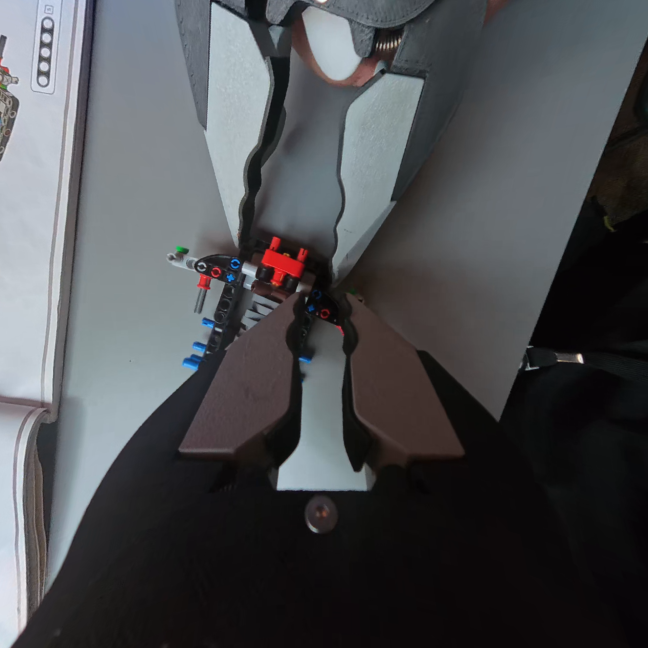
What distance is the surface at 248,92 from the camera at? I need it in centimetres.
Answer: ~10.5 cm
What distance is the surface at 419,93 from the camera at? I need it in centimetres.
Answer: ~9.3 cm
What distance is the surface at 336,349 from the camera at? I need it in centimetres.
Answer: ~18.0 cm
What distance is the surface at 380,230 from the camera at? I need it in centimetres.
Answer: ~17.5 cm
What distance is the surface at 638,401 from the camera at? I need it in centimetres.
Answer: ~16.6 cm
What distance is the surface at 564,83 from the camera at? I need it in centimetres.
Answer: ~16.9 cm
